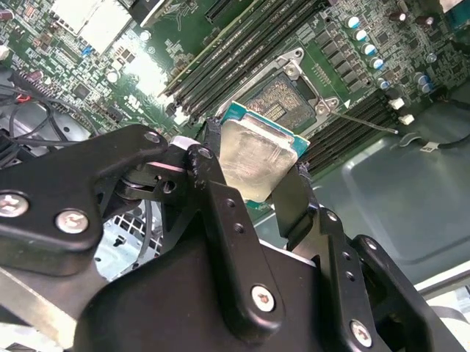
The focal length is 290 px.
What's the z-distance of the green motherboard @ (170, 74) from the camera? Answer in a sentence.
It's 24.8 cm away.
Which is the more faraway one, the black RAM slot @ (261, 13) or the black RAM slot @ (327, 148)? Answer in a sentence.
The black RAM slot @ (327, 148) sits farther back.
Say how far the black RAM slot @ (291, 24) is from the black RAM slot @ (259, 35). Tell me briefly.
Looks like 2.6 cm.
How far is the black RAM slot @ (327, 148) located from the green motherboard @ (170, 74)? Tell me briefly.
16.3 cm or so.
